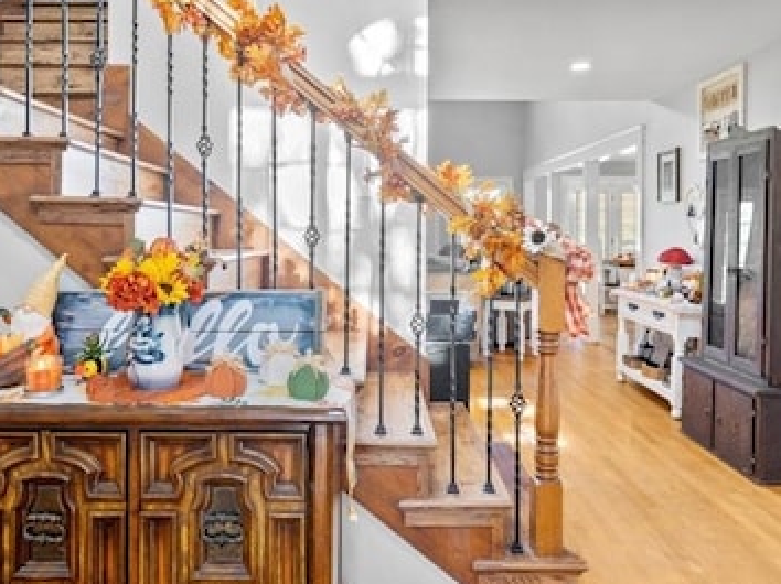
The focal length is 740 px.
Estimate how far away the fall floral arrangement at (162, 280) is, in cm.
199.4
